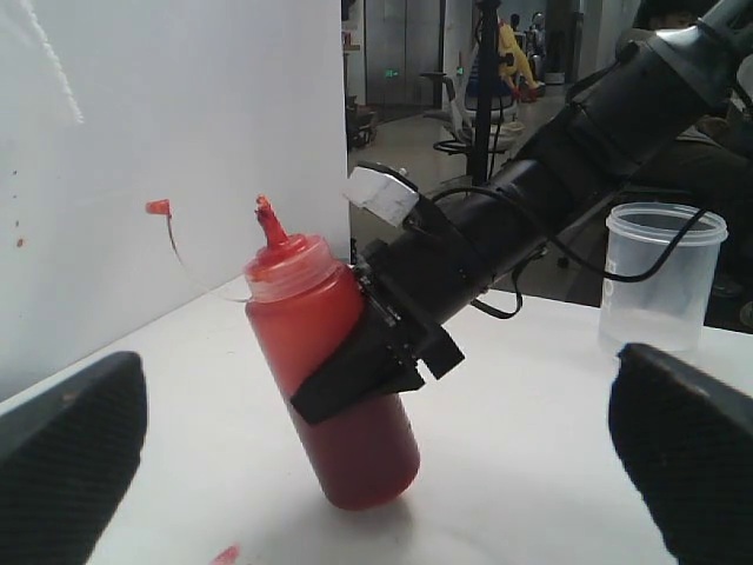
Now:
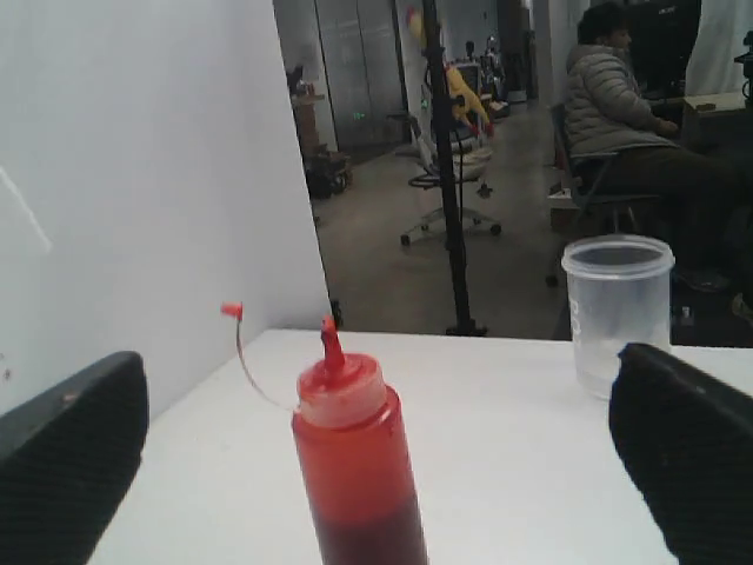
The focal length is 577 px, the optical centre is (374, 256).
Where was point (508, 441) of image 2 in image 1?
[523, 393]
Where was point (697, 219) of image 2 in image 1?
hidden
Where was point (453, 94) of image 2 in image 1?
[502, 52]
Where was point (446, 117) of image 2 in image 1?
[491, 75]
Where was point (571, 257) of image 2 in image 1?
[618, 217]
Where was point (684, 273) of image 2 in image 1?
hidden
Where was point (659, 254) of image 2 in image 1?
[712, 227]
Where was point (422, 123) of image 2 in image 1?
[457, 87]
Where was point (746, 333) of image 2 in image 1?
hidden
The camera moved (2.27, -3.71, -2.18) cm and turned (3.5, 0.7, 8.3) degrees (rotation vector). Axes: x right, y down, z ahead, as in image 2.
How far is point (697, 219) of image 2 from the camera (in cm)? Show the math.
Match in image 1: hidden, so can't triangulate
Depth ≈ 268.3 cm
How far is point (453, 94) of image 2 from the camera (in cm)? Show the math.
Match in image 1: (502, 52)
Lens distortion: small
Corrected for the turn = (502, 52) rotated by (-3.5, -0.7, -8.3) degrees = (465, 76)
Shift in y = 76 - 94 = -18 px
Pixels from centre = 76 - 256 = -180 px
Depth = (focal length × move down - pixels from centre × move ahead) / shift = (577 × (-3.71) - (-180) × (-2.18)) / (-18) = (-2140.67 - 392.4) / (-18) = -2533.07 / (-18) = 140.7 cm
